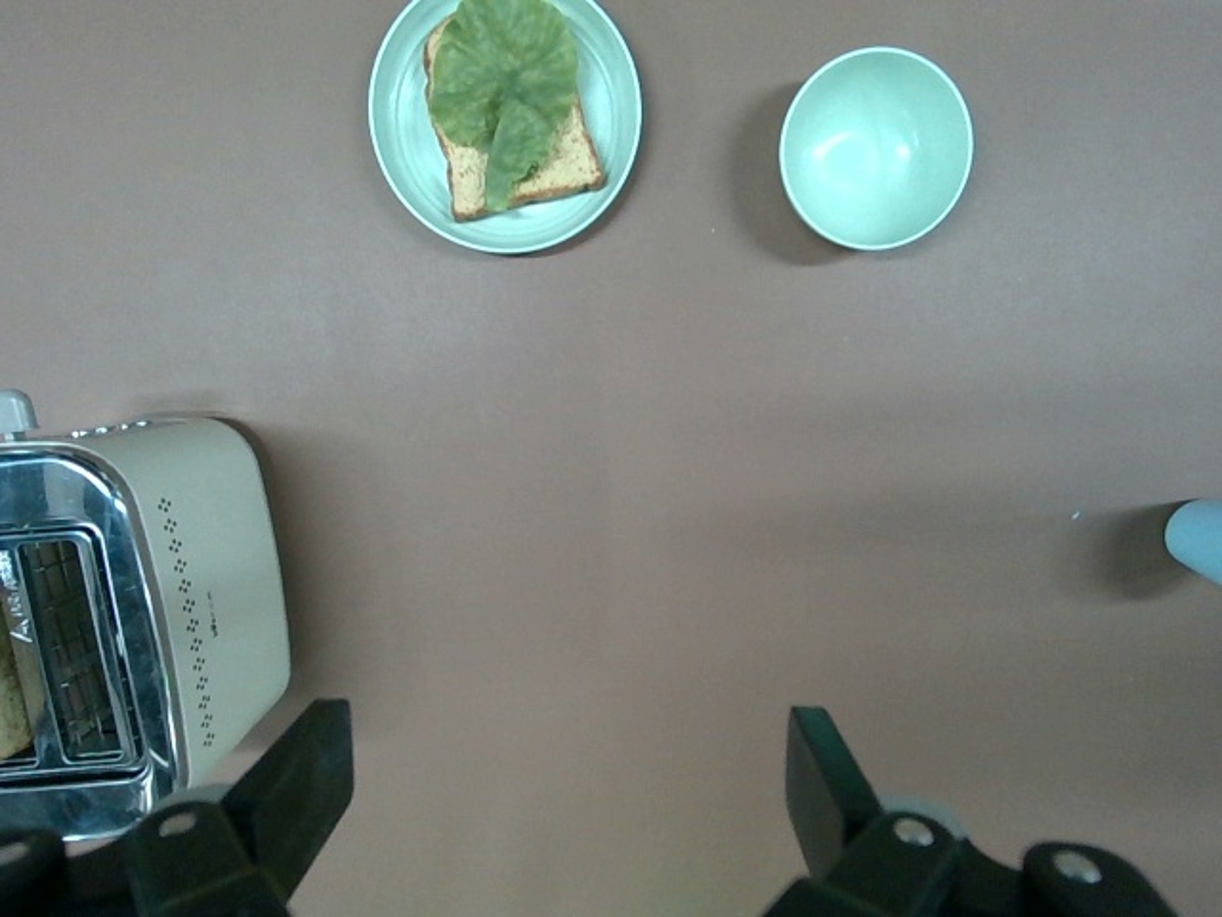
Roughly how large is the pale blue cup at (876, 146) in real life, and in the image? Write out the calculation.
Physical size ≈ 13.5 cm
Opposite edges: (876, 48), (876, 249)
Size in pixels = 249 − 48 = 201 px
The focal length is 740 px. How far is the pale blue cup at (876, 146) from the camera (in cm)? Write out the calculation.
Distance from the camera = focal length × physical size / size in pixels = 740 × 13.5 / 201 = 49.7 cm
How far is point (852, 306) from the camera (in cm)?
58.1
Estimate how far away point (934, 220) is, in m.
0.520
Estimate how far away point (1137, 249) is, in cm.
57.4
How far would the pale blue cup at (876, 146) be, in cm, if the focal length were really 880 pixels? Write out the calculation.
Distance from the camera = focal length × physical size / size in pixels = 880 × 13.5 / 201 = 59.1 cm
